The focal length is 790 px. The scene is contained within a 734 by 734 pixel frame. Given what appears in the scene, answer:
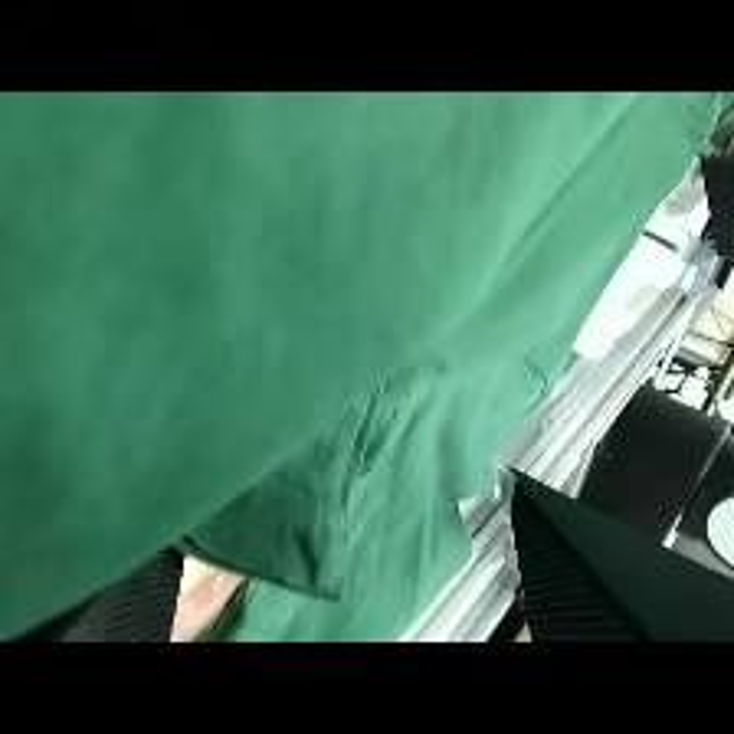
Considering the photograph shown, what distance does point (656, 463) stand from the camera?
57.5cm

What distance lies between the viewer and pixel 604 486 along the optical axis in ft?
1.96

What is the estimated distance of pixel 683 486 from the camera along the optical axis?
1.854ft

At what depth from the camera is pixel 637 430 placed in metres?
0.58

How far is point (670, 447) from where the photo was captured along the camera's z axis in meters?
0.57

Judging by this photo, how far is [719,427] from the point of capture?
56.7 cm

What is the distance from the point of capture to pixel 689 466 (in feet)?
1.85
